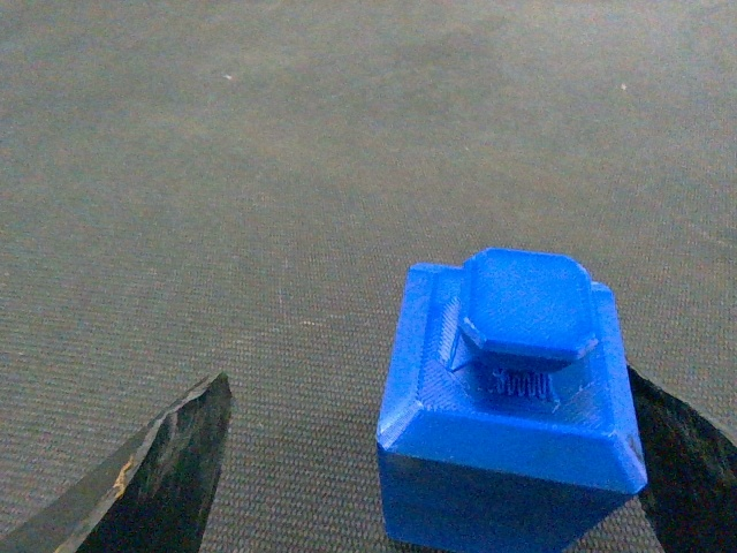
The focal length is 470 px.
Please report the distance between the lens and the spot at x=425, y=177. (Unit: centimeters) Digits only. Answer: 24.9
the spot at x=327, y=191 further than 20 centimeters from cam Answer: Yes.
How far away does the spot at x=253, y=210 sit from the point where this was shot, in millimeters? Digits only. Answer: 232
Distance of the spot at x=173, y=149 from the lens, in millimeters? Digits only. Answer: 272
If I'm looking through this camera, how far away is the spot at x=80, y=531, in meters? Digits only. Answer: 0.062
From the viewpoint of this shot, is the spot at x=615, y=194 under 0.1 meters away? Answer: No.
